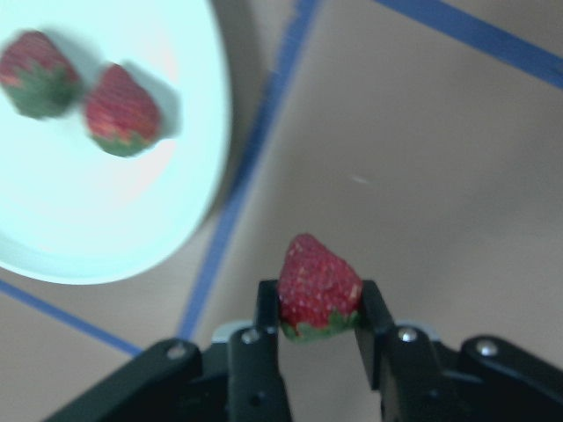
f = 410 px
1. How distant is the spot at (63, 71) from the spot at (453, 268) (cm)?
19.5 centimeters
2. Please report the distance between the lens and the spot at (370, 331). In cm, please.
12.5 centimeters
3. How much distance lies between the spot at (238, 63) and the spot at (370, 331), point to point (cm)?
12.5 centimeters
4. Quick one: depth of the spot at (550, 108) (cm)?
16.4 centimeters
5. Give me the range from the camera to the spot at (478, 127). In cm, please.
17.2 centimeters
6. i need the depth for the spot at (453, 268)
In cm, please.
19.6 centimeters
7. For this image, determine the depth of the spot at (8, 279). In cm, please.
25.8 centimeters
